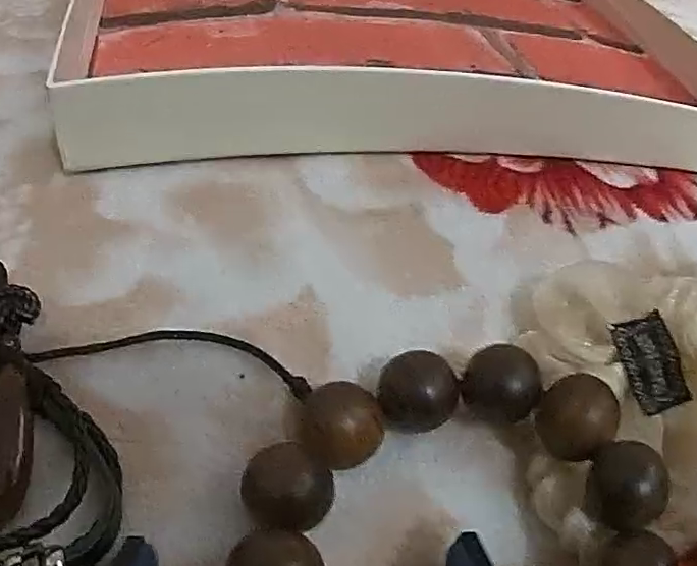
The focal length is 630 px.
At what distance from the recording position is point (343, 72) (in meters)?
0.199

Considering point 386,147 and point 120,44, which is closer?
point 386,147

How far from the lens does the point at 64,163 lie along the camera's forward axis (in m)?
0.198

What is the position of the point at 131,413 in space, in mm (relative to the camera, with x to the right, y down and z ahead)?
(-51, 30, 140)

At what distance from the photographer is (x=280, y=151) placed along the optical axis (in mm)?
217

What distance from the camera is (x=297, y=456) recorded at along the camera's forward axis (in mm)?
125

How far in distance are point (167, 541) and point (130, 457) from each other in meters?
0.023

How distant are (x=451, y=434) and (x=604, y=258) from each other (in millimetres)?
97

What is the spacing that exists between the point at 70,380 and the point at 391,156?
0.137 m

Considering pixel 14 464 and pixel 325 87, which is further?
pixel 325 87

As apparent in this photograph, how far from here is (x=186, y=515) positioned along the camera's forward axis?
0.124 m

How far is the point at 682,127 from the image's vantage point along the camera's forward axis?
24.0 cm

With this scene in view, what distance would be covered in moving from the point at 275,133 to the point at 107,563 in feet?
0.488

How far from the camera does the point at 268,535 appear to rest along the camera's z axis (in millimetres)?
111

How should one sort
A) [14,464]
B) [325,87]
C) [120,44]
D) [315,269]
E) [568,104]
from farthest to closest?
[120,44] > [568,104] > [325,87] > [315,269] > [14,464]

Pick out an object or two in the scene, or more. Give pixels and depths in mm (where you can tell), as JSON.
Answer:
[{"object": "open white box", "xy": [400, 116], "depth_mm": 216}, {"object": "brown wooden bead bracelet", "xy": [287, 479]}]

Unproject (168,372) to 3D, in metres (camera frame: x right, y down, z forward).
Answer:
(-0.044, 0.021, 0.150)

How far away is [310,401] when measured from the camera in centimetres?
13.7
